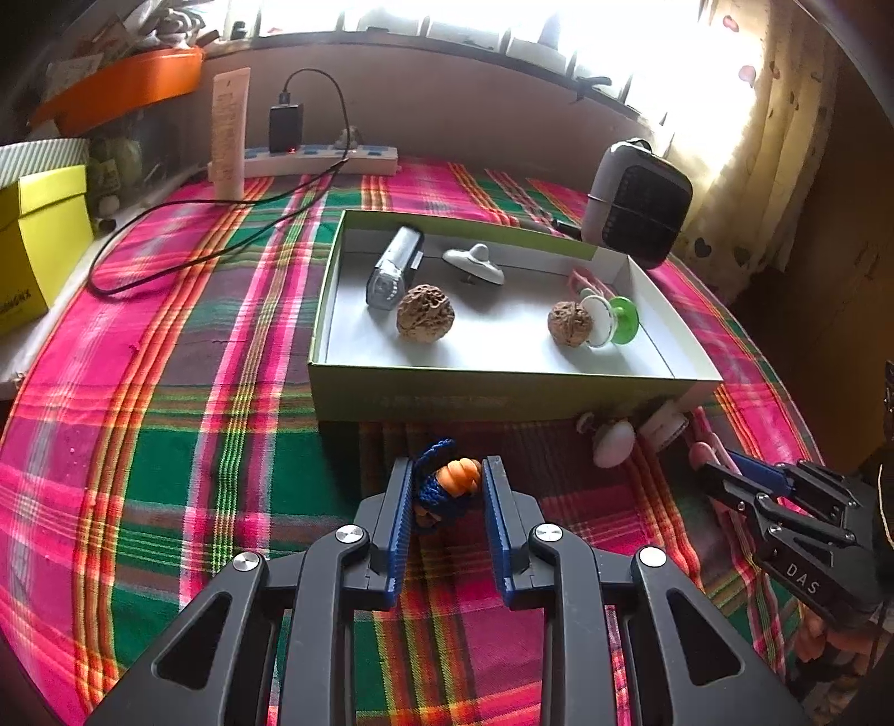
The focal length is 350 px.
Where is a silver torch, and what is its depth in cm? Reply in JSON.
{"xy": [393, 269], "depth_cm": 17.9}
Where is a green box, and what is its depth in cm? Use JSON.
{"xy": [503, 392], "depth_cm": 14.1}
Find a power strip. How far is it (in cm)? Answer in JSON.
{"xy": [312, 160], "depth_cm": 33.4}
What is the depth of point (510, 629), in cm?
10.1
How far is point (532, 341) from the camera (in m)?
0.205
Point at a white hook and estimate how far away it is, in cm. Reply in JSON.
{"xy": [472, 261], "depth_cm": 21.0}
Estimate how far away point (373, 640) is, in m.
0.091
